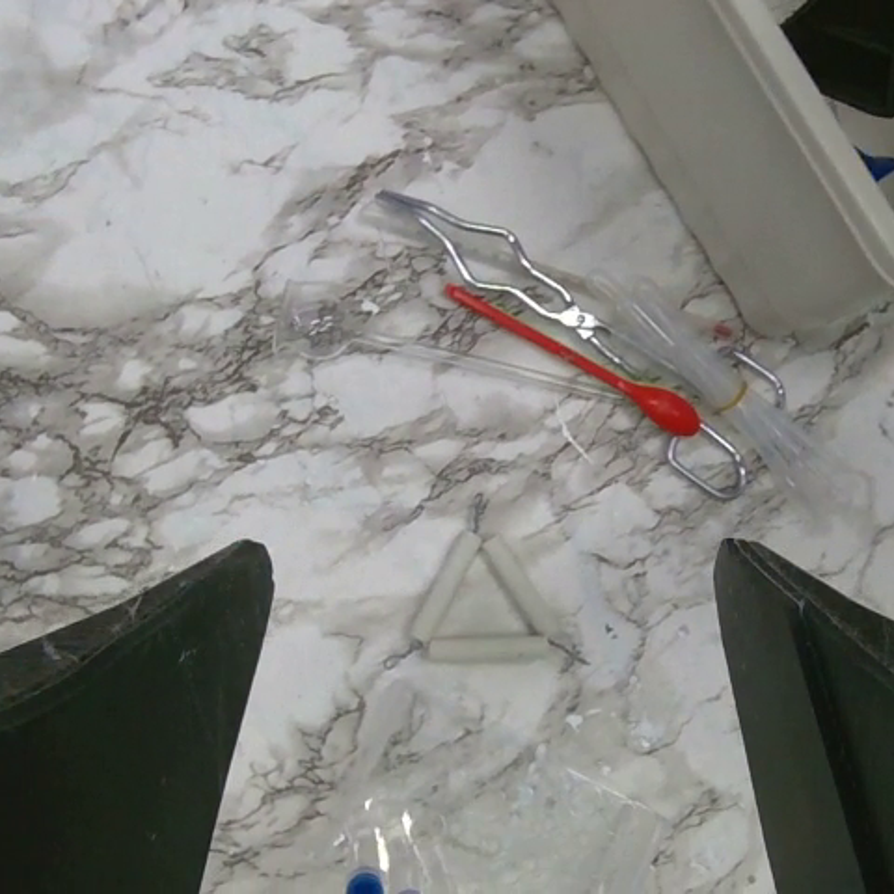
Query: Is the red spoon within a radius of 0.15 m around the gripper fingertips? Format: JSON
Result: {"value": false}
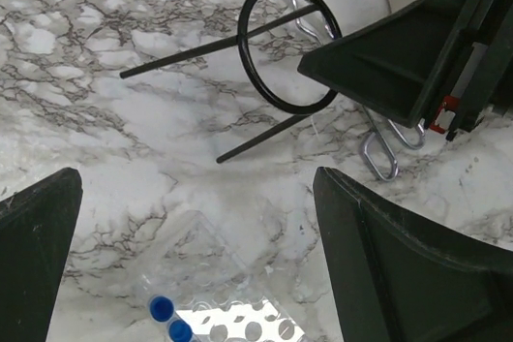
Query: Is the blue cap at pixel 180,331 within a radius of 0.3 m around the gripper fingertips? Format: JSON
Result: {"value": true}
